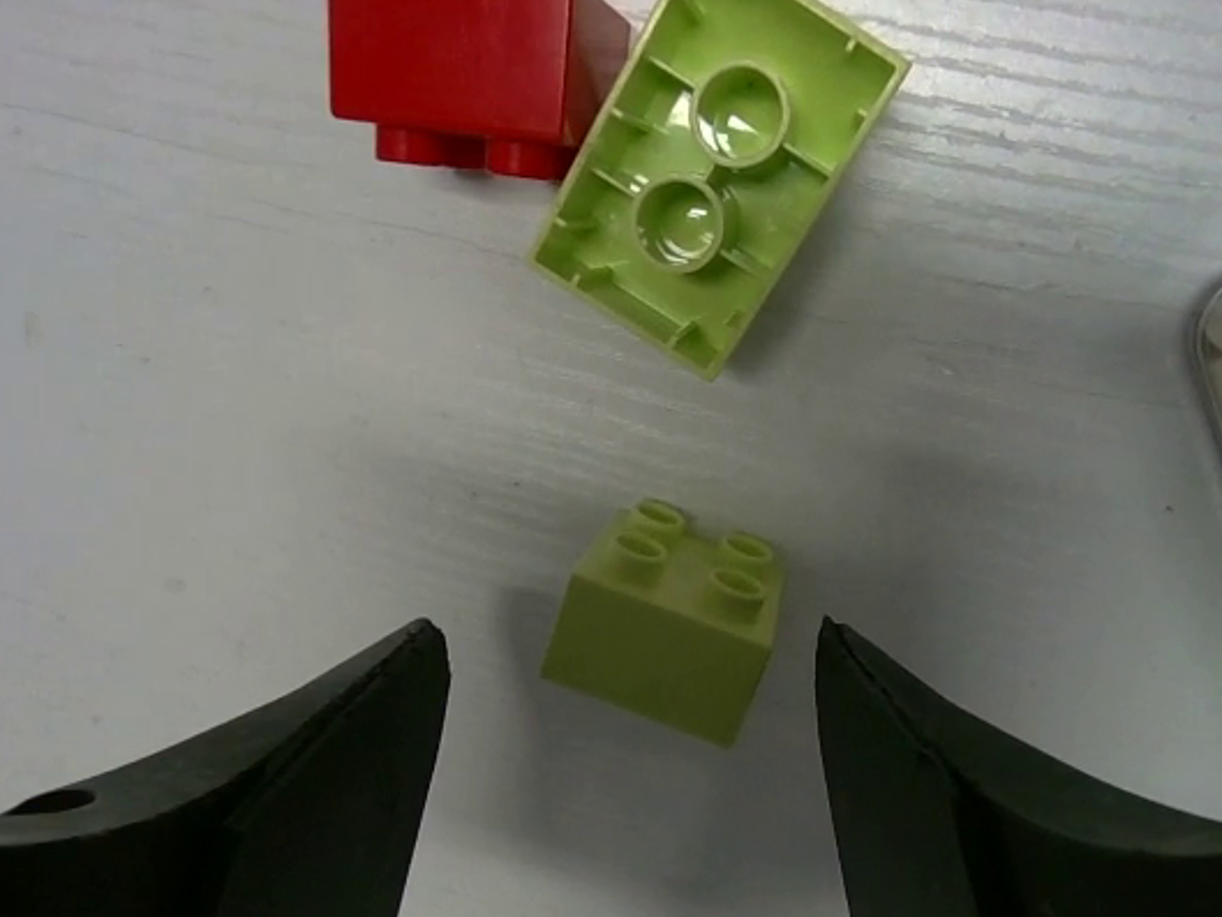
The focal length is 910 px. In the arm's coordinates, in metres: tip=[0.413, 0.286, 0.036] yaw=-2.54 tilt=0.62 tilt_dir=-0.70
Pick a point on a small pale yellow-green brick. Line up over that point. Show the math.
Small pale yellow-green brick: pixel (664, 627)
Where the gripper would land: (630, 645)
Offset right in the image ~ 0.009 m
Offset up in the image ~ 0.010 m
Image right, in the arm's axes = (cos(yaw), sin(yaw)) = (cos(-2.54), sin(-2.54)) = (-0.824, -0.566)
Image up, in the arm's axes = (-sin(yaw), cos(yaw)) = (0.566, -0.824)
Move = offset right * image right + offset up * image up = 0.009 * (-0.824, -0.566) + 0.010 * (0.566, -0.824) = (-0.002, -0.013) m
Goal = tip + move = (0.413, 0.286) + (-0.002, -0.013) = (0.411, 0.273) m
Distance to move = sqrt((-0.002)**2 + (-0.013)**2) = 0.013 m
Lined up before moving (within 0.02 m)? 0.013 < 0.02, so yes
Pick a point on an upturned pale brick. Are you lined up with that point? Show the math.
Upturned pale brick: pixel (719, 162)
Where the gripper would land: (630, 645)
Offset right in the image ~ 0.015 m
Offset up in the image ~ 0.072 m
Image right, in the arm's axes = (cos(yaw), sin(yaw)) = (cos(-2.54), sin(-2.54)) = (-0.824, -0.566)
Image up, in the arm's axes = (-sin(yaw), cos(yaw)) = (0.566, -0.824)
Move = offset right * image right + offset up * image up = 0.015 * (-0.824, -0.566) + 0.072 * (0.566, -0.824) = (0.028, -0.068) m
Goal = tip + move = (0.413, 0.286) + (0.028, -0.068) = (0.441, 0.218) m
Distance to move = sqrt(0.028**2 + (-0.068)**2) = 0.074 m
Lined up (within 0.02 m)? 0.074 >= 0.02, so no
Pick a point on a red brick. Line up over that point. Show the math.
Red brick: pixel (472, 72)
Where the gripper would land: (630, 645)
Offset right in the image ~ -0.015 m
Offset up in the image ~ 0.083 m
Image right, in the arm's axes = (cos(yaw), sin(yaw)) = (cos(-2.54), sin(-2.54)) = (-0.824, -0.566)
Image up, in the arm's axes = (-sin(yaw), cos(yaw)) = (0.566, -0.824)
Move = offset right * image right + offset up * image up = -0.015 * (-0.824, -0.566) + 0.083 * (0.566, -0.824) = (0.059, -0.060) m
Goal = tip + move = (0.413, 0.286) + (0.059, -0.060) = (0.472, 0.226) m
Distance to move = sqrt(0.059**2 + (-0.060)**2) = 0.084 m
Lined up before moving (within 0.02 m)? 0.084 >= 0.02, so no
